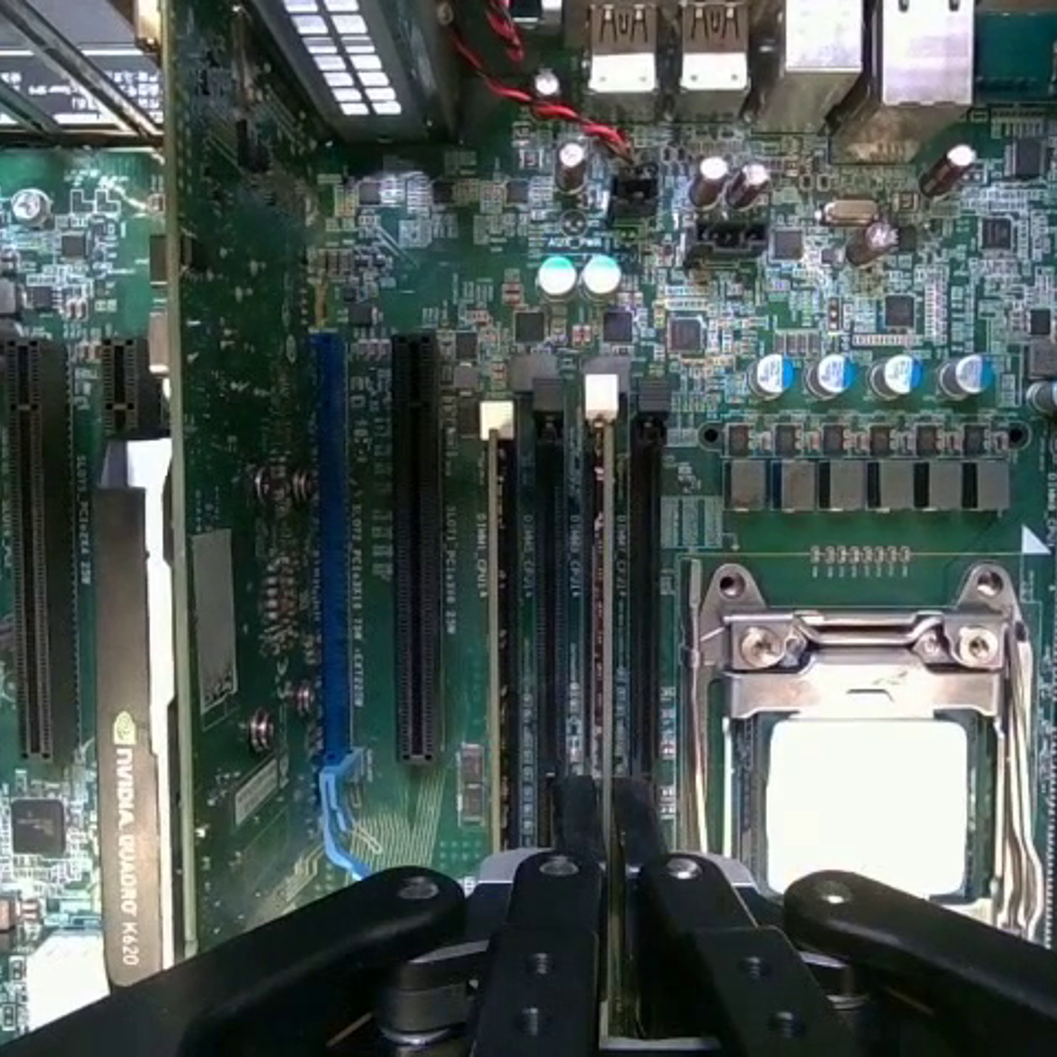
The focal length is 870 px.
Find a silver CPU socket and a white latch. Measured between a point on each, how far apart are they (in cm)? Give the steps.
Silver CPU socket: pixel (870, 774), depth ≈ 18.3 cm
White latch: pixel (602, 395), depth ≈ 16.9 cm
Gap across the image ≈ 9.7 cm
Depth gap = 18.3 − 16.9 = 1.4 cm
Distance = √(gap across the image² + depth gap²) = √(9.7² + 1.4²) = 9.8 cm
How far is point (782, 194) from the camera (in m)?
0.18
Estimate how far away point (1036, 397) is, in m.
0.18
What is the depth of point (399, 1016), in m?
0.09
